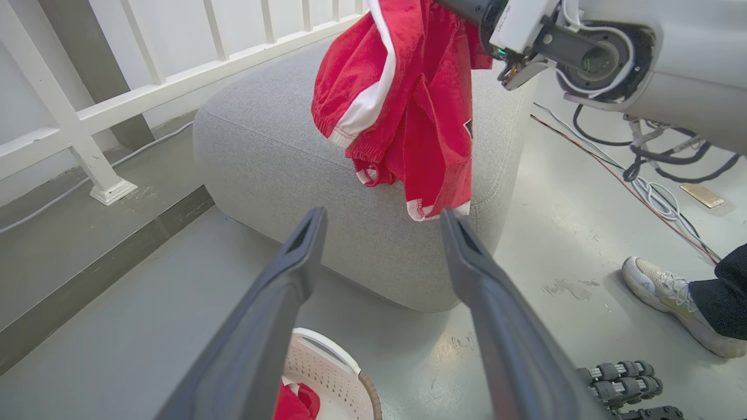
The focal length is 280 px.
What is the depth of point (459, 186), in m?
0.254
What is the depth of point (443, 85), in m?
0.234
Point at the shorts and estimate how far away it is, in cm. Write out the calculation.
Position in the image: (421, 105)
Edges: (313, 93), (472, 117)
Span in pixels = sqrt((472 - 313)^2 + (117 - 93)^2) = 161 px
True span ≈ 14.2 cm
Depth = focal length * true span / span in pixels = 280 * 14.2 / 161 = 24.7 cm
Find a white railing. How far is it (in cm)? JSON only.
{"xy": [145, 99], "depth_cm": 61.4}
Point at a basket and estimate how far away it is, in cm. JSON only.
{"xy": [333, 373], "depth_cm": 41.2}
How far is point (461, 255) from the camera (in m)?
0.082
